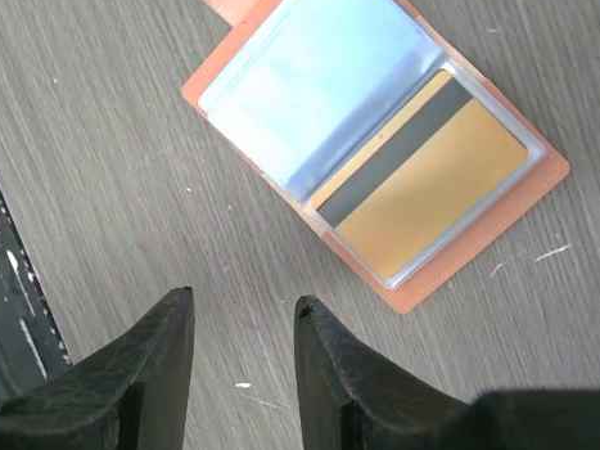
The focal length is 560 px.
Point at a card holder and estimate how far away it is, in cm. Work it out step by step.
Position in the image: (370, 117)
Endpoints: (251, 165), (414, 8)
Size in pixels = √((414 - 251)² + (165 - 8)²) = 226 px
True size ≈ 10.2 cm
Distance = focal length × true size / size in pixels = 560 × 10.2 / 226 = 25.3 cm
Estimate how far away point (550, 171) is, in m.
0.250
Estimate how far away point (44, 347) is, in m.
0.330
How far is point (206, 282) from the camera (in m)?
0.300
